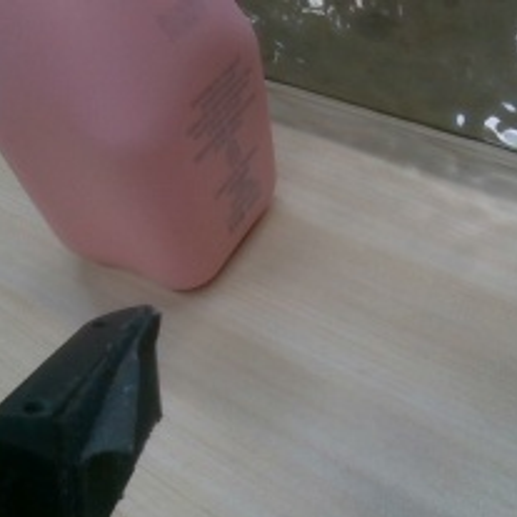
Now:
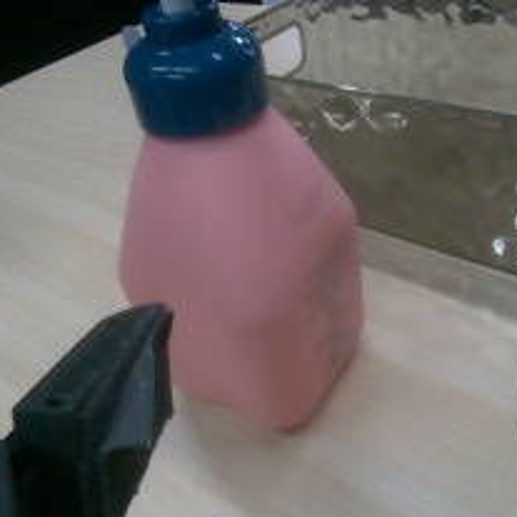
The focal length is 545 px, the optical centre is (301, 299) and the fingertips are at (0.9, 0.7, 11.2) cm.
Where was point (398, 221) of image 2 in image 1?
[320, 76]
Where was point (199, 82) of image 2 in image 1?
out of view
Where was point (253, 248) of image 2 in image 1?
[118, 59]
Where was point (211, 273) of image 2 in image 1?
[72, 93]
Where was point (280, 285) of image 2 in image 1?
[157, 108]
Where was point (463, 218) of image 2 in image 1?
[391, 72]
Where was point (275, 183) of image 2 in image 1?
out of view
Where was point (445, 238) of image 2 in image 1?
[371, 94]
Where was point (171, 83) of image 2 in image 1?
out of view
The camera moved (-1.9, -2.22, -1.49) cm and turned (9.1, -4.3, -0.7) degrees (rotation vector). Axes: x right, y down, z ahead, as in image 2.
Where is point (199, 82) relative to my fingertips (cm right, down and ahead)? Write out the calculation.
Same point in image 1: out of view, so can't triangulate
Depth by eye ≈ 13.5 cm
Right of the camera = (x - centre x) * depth / focal length = (199 - 301) * 13.5 / 545 = -2.5 cm
Down from the camera = (y - centre y) * depth / focal length = (82 - 299) * 13.5 / 545 = -5.4 cm
From the fingertips = (right, down, depth) - fingertips = (-2.5, -5.4, 13.5) - (0.9, 0.7, 11.2) = (-3.4, -6.1, 2.3) cm
If I closed now, would that point be between the fingertips? no
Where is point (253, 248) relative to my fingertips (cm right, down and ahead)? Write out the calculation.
Same point in image 1: (118, 59)
Lens distortion: small
Corrected for the turn = (118, 59) rotated by (-9.1, 4.3, 0.7) degrees = (173, 158)
Parallax in y = 158 - 248 = -90 px
Pixels from centre = 158 - 299 = -141 px
Depth = (focal length * move down - pixels from centre * move ahead) / parallax = (545 * (-2.22) - (-141) * (-1.49)) / (-90) = (-1209.9 - 210.09) / (-90) = -1419.99 / (-90) = 15.8 cm
Right of the camera = (x - centre x) * depth / focal length = (253 - 301) * 15.8 / 545 = -1.4 cm
Down from the camera = (y - centre y) * depth / focal length = (248 - 299) * 15.8 / 545 = -1.5 cm
From the fingertips = (right, down, depth) - fingertips = (-1.4, -1.5, 15.8) - (0.9, 0.7, 11.2) = (-2.3, -2.2, 4.6) cm
If I closed now, would that point be between the fingertips? no
